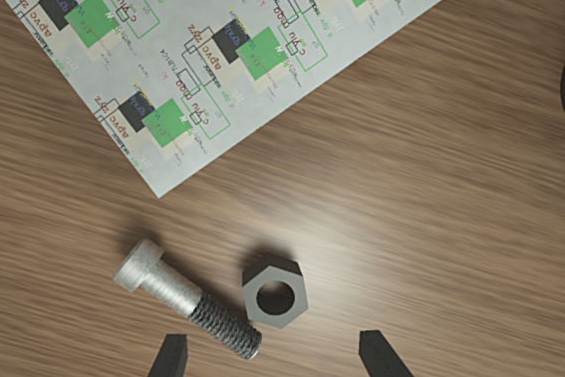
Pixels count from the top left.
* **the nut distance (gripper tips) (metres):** 0.077
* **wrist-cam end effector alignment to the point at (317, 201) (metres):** 0.035 right / 0.041 up
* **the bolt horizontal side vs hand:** left
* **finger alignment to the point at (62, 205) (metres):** 0.130 left / 0.039 up
